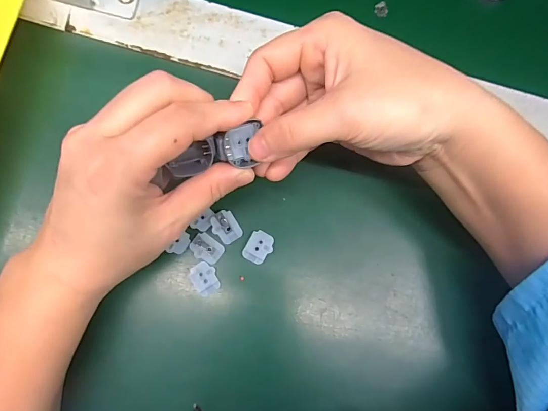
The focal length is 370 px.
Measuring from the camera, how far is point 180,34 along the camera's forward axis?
0.274 m

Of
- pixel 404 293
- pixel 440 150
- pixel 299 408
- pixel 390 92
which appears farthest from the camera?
pixel 404 293

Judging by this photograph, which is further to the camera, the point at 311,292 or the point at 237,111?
the point at 311,292

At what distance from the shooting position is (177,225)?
0.190 meters

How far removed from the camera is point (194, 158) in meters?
0.203

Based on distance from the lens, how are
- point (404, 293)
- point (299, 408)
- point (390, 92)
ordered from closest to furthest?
1. point (390, 92)
2. point (299, 408)
3. point (404, 293)

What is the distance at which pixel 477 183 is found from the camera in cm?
20.5

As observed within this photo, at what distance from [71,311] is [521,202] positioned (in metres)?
0.238

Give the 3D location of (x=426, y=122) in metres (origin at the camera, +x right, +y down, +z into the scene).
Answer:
(0.070, -0.037, 0.180)

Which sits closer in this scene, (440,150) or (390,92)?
(390,92)

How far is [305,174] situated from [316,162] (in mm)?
11

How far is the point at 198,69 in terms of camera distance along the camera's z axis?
0.269 metres

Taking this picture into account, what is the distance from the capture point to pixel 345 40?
7.37 inches

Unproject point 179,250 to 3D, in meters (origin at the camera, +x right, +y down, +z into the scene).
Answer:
(-0.064, 0.031, 0.243)

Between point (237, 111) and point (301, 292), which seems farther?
point (301, 292)

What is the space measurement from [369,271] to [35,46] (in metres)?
0.276

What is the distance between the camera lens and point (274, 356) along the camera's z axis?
0.801ft

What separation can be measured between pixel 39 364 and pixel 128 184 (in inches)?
4.12

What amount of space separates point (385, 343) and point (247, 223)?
127 mm

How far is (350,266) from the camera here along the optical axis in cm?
25.9

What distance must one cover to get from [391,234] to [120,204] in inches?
7.23

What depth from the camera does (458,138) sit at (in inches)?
7.42

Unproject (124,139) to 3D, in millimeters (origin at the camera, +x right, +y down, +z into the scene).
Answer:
(-65, -28, 162)
